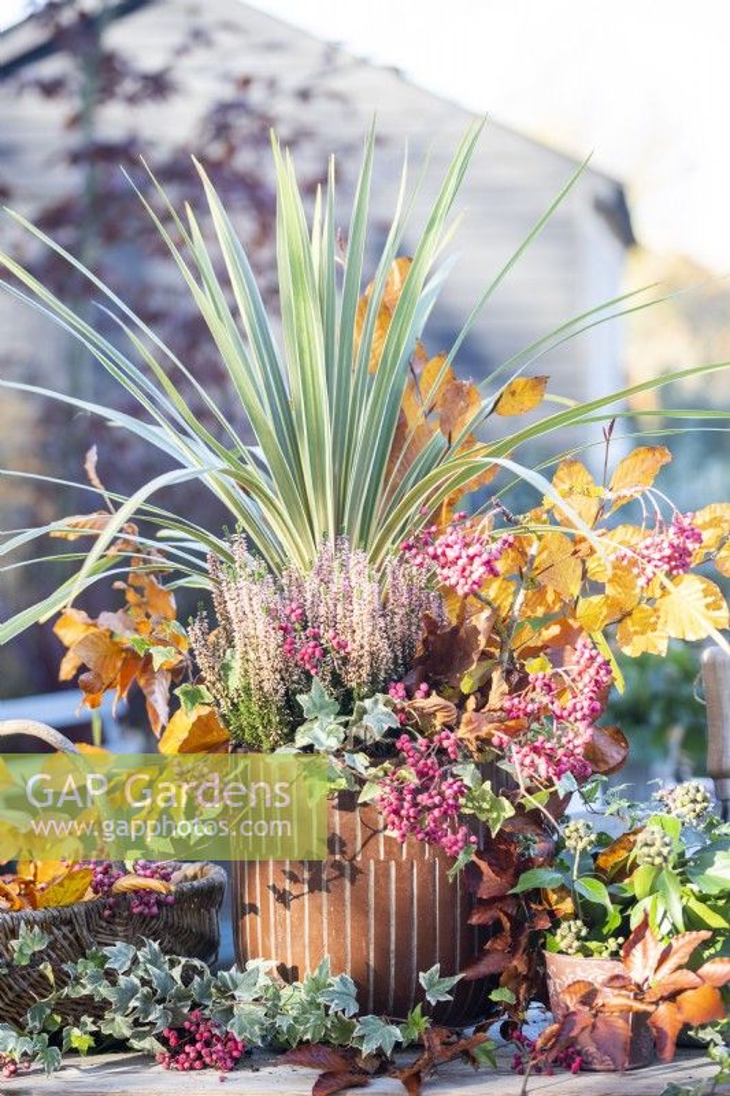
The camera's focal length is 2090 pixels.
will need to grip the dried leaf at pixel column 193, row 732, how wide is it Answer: 5 centimeters
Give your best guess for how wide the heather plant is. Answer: 26 centimeters
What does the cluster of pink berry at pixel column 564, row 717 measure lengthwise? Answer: 15 centimeters
